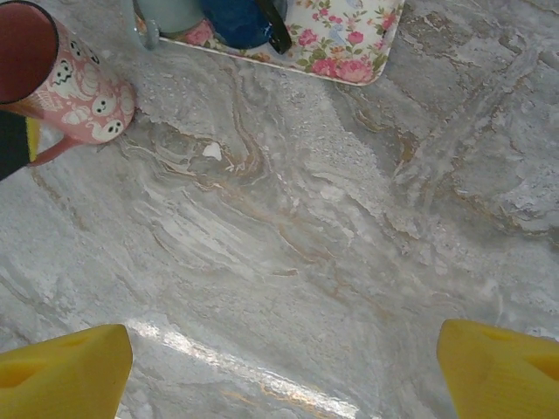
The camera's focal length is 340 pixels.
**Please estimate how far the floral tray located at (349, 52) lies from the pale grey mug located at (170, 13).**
Somewhere around 188 mm.

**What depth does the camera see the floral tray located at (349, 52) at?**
Depth: 353 mm.

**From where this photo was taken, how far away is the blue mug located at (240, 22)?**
The depth is 325 mm.

